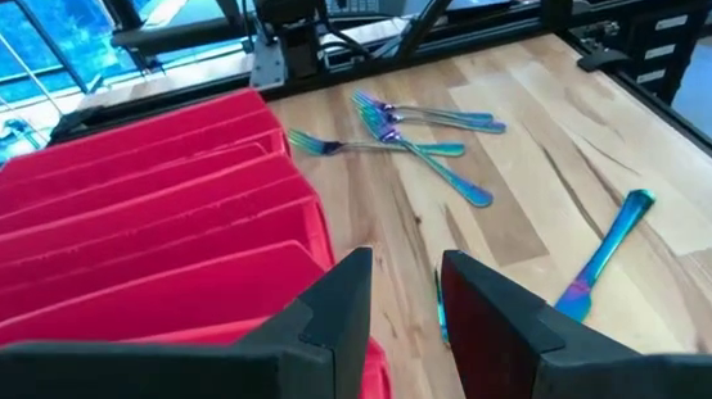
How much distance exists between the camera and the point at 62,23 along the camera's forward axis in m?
2.773

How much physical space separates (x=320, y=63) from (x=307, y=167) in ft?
0.671

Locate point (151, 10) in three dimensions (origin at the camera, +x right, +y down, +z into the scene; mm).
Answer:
(-541, -500, 1107)

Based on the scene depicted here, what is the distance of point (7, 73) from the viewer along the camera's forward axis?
289.9cm

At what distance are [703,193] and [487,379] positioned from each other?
1.318ft

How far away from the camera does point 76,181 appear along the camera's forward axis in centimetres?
42.8

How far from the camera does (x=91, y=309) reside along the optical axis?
271 mm

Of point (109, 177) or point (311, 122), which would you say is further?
point (311, 122)

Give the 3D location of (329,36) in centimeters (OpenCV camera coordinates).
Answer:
(-4.1, -25.9, 65.9)

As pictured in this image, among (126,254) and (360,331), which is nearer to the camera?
(360,331)

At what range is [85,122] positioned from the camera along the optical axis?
673 millimetres

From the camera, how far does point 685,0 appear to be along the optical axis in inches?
22.50

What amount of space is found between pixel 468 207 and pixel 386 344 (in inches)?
6.18

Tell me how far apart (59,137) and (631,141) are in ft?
2.544

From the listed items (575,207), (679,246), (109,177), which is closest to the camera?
(679,246)

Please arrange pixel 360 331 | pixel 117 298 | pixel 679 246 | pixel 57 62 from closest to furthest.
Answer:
pixel 360 331 → pixel 117 298 → pixel 679 246 → pixel 57 62

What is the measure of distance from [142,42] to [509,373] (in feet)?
3.801

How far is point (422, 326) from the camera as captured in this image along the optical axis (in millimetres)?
319

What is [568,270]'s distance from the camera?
1.077 ft

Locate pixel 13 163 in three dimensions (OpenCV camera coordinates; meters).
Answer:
(-0.338, -0.036, 0.417)

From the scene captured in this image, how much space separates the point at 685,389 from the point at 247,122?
0.440m

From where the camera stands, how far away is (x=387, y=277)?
0.358 m

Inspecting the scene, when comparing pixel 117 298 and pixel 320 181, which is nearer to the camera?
pixel 117 298
